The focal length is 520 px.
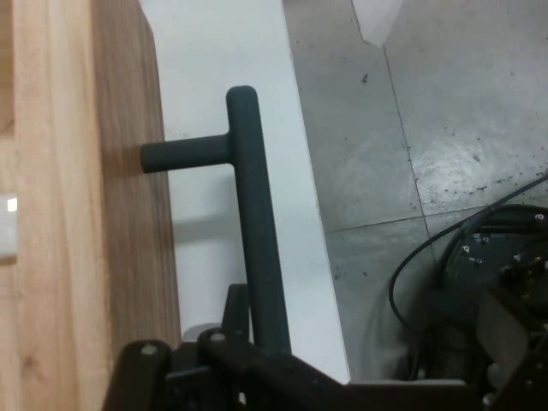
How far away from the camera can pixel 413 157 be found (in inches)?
35.31

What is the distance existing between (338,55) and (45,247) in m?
0.848

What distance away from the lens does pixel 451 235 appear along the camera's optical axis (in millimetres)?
857

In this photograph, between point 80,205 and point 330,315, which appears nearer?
point 80,205

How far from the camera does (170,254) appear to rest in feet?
0.915

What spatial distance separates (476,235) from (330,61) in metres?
0.424

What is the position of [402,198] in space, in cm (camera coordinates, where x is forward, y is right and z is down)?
(87.8, 21.6, -1.1)

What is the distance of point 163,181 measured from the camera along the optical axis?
28.3cm

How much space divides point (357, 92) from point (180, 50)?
0.654m

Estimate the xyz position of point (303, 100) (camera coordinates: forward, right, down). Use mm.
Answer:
(934, 52, -189)

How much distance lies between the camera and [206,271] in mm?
291

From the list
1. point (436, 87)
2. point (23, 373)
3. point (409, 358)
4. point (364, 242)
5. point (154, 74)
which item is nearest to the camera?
point (23, 373)

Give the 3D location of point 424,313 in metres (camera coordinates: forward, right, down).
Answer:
(0.828, 0.238, 0.173)

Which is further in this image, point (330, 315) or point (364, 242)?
point (364, 242)

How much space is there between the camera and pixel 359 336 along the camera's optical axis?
2.702 feet

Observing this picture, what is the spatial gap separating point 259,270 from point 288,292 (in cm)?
6.9

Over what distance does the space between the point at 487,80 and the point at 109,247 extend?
898mm

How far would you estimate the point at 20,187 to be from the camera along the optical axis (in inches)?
7.31

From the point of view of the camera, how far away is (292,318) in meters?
0.279

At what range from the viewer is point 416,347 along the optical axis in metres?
0.750

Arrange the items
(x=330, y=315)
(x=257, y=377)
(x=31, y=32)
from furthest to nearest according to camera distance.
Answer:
(x=330, y=315), (x=31, y=32), (x=257, y=377)

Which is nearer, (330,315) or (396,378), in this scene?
(330,315)

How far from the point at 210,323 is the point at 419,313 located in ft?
2.023
